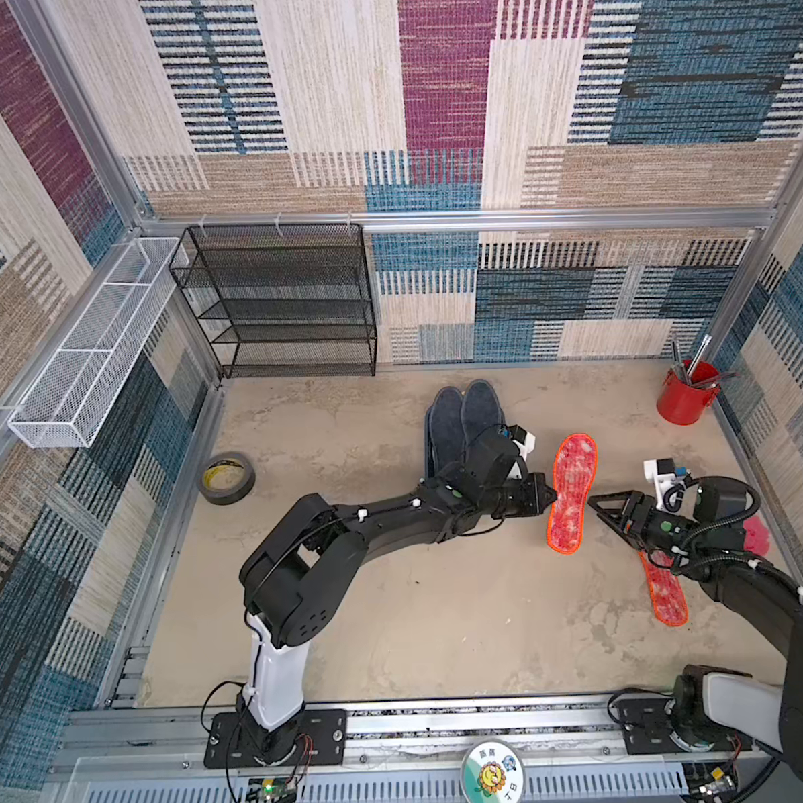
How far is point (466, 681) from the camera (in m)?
0.804
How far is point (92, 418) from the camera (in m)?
0.705
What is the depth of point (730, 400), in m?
1.161
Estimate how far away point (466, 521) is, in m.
0.684
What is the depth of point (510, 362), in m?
1.277
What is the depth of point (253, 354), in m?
1.224
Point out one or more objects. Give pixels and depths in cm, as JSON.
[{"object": "white wire mesh basket", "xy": [68, 403], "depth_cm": 72.1}, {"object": "black wire shelf rack", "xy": [268, 295], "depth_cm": 110.5}, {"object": "red pen cup", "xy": [689, 386], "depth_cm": 104.8}, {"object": "roll of tape", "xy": [226, 477], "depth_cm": 104.2}]
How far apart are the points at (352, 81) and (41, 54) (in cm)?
43.8
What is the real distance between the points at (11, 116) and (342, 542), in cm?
73.4
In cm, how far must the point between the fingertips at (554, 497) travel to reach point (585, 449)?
12.2
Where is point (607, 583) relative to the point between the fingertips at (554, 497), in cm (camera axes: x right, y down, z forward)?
9.9, 15.5, 1.9
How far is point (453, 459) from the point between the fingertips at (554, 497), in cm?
22.9
